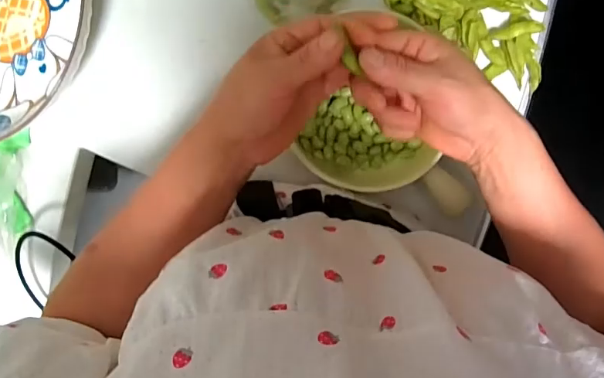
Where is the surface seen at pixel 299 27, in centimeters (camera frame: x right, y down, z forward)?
(-0.3, -10.1, 28.9)

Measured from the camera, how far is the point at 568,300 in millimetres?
285

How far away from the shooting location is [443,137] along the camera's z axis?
0.303 metres

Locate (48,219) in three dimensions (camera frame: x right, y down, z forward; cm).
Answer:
(-25.9, 3.9, 43.8)

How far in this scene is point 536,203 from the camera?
0.958 feet

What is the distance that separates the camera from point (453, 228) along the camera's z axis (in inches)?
17.38

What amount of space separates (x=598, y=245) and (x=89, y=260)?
34.6cm

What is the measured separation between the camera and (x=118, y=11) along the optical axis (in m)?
0.414

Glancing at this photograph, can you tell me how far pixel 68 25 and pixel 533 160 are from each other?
1.386 ft

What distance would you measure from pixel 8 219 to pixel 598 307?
503mm

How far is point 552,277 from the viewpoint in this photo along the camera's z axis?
29.1cm

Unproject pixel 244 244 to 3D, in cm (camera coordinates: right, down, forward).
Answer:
(-3.1, 3.1, 25.7)

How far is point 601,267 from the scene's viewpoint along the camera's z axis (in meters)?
0.277

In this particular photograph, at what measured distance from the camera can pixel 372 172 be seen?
43.2 cm

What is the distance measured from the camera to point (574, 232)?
0.934 ft

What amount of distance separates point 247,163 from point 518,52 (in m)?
0.291
